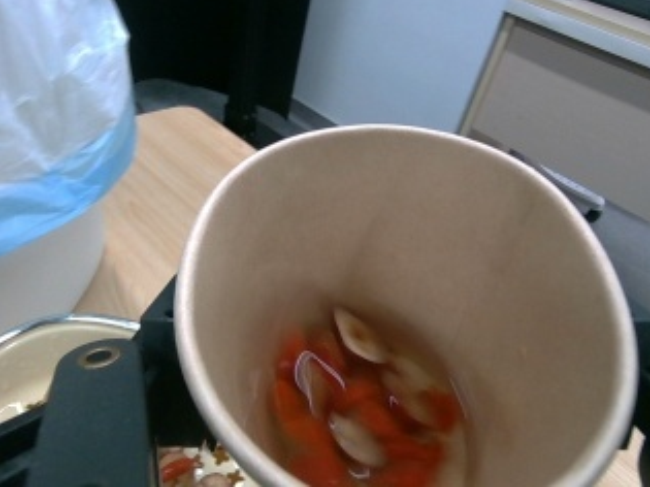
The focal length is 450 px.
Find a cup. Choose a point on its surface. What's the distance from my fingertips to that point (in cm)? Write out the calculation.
Where the fingertips would meet: at (370, 265), depth: about 11.2 cm
Cup: at (415, 291), depth: about 12.8 cm
Ahead = object depth - fingertip depth = 12.8 - 11.2 = 1.6 cm
Right of the fingertips: about 1.4 cm
Down from the fingertips: about 0.9 cm
Total distance = sqrt(ahead^2 + right^2 + down^2) = sqrt(1.6^2 + 1.4^2 + 0.9^2) = 2.3 cm
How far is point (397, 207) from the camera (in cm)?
11.5
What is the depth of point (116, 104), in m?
0.239
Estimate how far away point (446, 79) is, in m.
1.444
